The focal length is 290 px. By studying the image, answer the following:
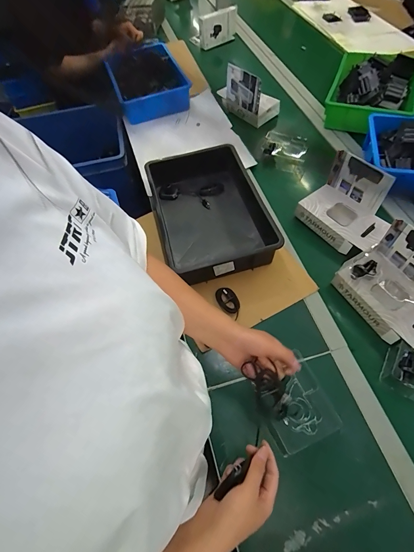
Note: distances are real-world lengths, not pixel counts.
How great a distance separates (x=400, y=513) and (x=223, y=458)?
30.4 centimetres

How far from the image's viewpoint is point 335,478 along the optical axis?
0.519 metres

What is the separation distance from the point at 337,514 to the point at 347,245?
56.3cm

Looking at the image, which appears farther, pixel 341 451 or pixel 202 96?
pixel 202 96

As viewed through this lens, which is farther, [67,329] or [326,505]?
[326,505]

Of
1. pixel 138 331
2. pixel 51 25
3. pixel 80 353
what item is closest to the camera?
pixel 80 353

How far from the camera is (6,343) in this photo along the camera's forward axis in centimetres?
18.0

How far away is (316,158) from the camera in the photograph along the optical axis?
3.612ft

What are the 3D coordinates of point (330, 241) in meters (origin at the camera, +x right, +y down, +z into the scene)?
(0.331, -0.093, 0.776)

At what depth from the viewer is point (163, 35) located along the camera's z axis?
1.548m

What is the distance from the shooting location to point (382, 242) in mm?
673

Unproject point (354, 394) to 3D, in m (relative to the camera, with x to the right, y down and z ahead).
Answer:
(0.297, 0.239, 0.586)

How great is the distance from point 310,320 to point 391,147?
0.586 meters

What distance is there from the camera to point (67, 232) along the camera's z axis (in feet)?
0.797

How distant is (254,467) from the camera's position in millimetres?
373

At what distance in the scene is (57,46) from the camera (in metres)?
1.291

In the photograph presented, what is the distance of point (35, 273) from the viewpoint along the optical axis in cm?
20.7

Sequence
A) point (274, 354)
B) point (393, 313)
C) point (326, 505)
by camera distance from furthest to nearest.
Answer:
point (393, 313), point (326, 505), point (274, 354)

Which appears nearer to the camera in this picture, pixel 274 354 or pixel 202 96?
pixel 274 354

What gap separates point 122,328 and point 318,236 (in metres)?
0.700

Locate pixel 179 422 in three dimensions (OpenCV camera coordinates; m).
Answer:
(-0.026, 0.138, 0.273)

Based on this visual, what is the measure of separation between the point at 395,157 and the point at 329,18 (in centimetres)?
120.1

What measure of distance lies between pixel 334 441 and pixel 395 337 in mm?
248
